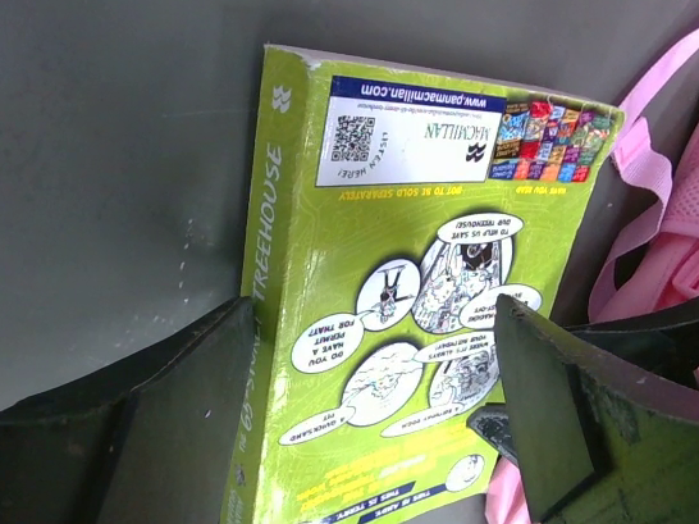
In terms of distance from the camera, by what margin does point [406, 377] exceed the dark grey counter at [109, 130]? Measure in m. No need to be exact. Answer: Roughly 0.06 meters.
In terms of distance from the camera, by what margin does point [544, 156] exceed point [259, 27]? Measure in m. No need to be exact. Answer: Roughly 0.04 meters.
In terms of distance from the camera, by what margin does point [665, 242] exceed point [524, 22]? Measure in m. No need to be exact. Answer: Roughly 0.09 meters.
Need the closer of the lime-green paperback book at [402, 194] and point [533, 235] to the camera. Answer: The lime-green paperback book at [402, 194].
Compute the depth of point [698, 249] in camera coordinates. Measure in m. No need to be exact. Answer: Roughly 0.25 meters.
how far is the lime-green paperback book at [402, 194] from the dark grey counter at [109, 130] in real life
Measure in m. No need to be exact. Answer: Roughly 0.08 meters.
